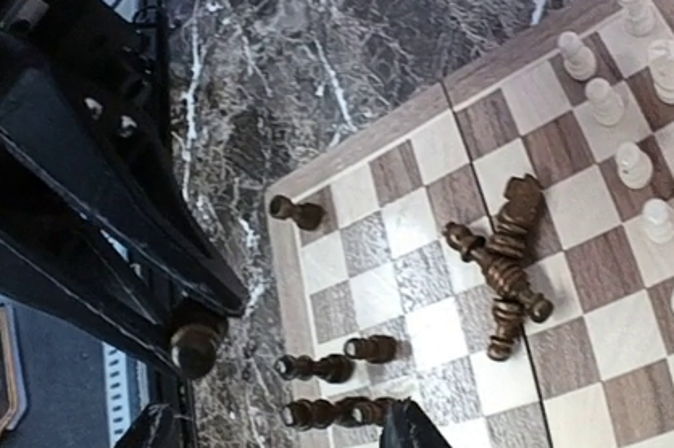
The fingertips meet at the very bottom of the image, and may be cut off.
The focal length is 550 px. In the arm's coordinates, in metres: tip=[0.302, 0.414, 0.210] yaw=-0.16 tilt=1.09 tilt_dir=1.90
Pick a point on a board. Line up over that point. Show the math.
Board: pixel (581, 432)
Where the gripper would land: (544, 394)
Gap right in the image ≈ 0.016 m
Gap up in the image ≈ -0.020 m
Image right, in the arm's axes = (cos(yaw), sin(yaw)) = (cos(-0.16), sin(-0.16)) = (0.987, -0.159)
Image up, in the arm's axes = (-sin(yaw), cos(yaw)) = (0.159, 0.987)
Move = gap right · image right + gap up · image up = 0.016 · (0.987, -0.159) + (-0.020) · (0.159, 0.987) = (0.013, -0.022) m
Goal = tip + move = (0.302, 0.414) + (0.013, -0.022) = (0.315, 0.392) m
Length of the move = √(0.013² + (-0.022)²) = 0.026 m
Lined up to begin with (within 0.02 m)? 0.026 ≥ 0.02, so no
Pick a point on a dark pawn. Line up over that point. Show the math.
Dark pawn: pixel (305, 215)
Where the gripper would land: (544, 394)
Gap right in the image ≈ -0.125 m
Gap up in the image ≈ 0.114 m
Image right, in the arm's axes = (cos(yaw), sin(yaw)) = (cos(-0.16), sin(-0.16)) = (0.987, -0.159)
Image up, in the arm's axes = (-sin(yaw), cos(yaw)) = (0.159, 0.987)
Move = gap right · image right + gap up · image up = -0.125 · (0.987, -0.159) + 0.114 · (0.159, 0.987) = (-0.105, 0.132) m
Goal = tip + move = (0.302, 0.414) + (-0.105, 0.132) = (0.197, 0.546) m
Length of the move = √((-0.105)² + 0.132²) = 0.169 m
Lined up to begin with (within 0.02 m)? 0.169 ≥ 0.02, so no
